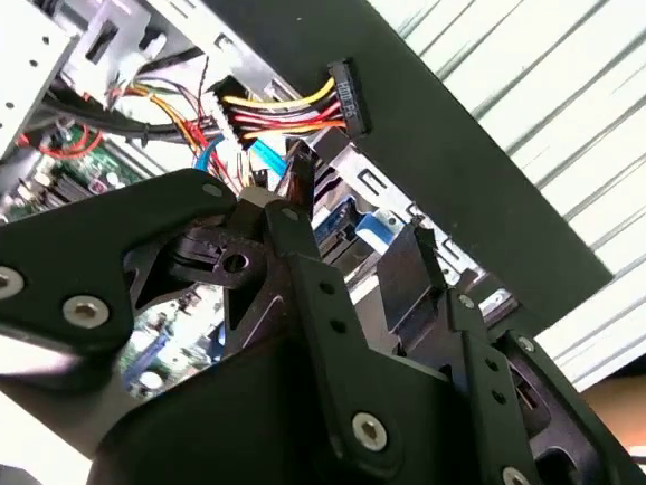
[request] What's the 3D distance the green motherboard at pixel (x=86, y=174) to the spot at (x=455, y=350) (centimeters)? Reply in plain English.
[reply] I get 33.3 centimeters.
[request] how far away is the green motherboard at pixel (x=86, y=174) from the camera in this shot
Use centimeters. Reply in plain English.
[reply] I'd estimate 34.2 centimeters.
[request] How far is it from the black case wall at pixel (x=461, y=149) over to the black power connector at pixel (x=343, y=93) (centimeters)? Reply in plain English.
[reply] Around 5.0 centimeters.
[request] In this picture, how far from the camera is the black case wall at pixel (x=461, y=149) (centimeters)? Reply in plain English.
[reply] It's roughly 16.6 centimeters from the lens.
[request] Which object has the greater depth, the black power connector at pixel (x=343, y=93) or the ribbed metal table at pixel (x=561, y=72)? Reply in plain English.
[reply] Probably the ribbed metal table.
